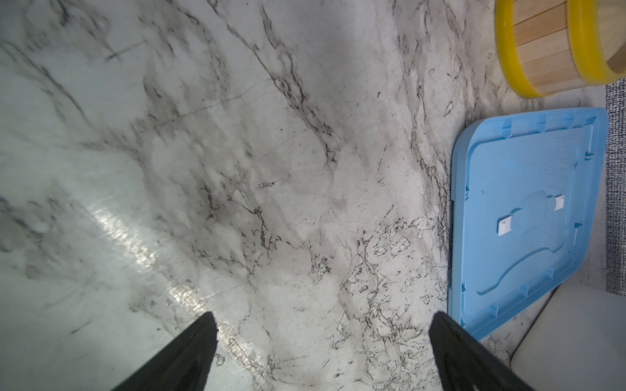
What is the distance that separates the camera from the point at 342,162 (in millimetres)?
171

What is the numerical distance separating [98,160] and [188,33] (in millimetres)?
79

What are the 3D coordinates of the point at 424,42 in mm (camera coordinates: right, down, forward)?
(87, -126, 187)

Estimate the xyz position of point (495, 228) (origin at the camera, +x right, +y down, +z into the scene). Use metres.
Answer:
(0.210, 0.032, 0.266)

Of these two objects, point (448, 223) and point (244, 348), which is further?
point (448, 223)

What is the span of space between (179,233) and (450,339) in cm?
14.6

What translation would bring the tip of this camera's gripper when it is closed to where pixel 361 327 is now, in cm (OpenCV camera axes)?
(3.7, 6.1, 11.2)

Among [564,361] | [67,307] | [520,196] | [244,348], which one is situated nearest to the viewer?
[67,307]

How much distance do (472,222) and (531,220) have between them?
13.0 cm

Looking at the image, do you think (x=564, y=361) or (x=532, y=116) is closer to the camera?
(x=532, y=116)

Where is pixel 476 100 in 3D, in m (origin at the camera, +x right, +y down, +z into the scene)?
(0.159, -0.097, 0.225)

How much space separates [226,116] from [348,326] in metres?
0.188

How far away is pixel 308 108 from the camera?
0.154 m

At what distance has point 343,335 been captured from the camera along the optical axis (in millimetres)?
199

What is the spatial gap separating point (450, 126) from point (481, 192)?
0.083m

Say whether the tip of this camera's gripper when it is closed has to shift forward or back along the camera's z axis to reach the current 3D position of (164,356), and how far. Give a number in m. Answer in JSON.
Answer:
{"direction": "back", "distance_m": 0.026}

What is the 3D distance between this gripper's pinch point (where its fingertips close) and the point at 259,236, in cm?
7.8

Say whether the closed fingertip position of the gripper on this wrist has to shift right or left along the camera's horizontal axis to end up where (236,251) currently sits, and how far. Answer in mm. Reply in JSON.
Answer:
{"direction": "left", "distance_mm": 57}

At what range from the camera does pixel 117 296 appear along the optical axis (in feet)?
0.408

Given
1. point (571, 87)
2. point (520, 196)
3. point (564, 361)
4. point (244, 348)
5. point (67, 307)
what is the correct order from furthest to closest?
point (564, 361), point (520, 196), point (571, 87), point (244, 348), point (67, 307)

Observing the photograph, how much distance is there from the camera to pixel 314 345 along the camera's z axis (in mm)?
187

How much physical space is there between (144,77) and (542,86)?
1.149 feet

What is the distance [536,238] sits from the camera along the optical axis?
0.313 m

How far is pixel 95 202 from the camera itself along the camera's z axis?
4.50 inches

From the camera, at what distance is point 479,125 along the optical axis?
20.5cm

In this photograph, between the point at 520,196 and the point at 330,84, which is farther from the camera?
the point at 520,196

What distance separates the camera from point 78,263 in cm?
11.5
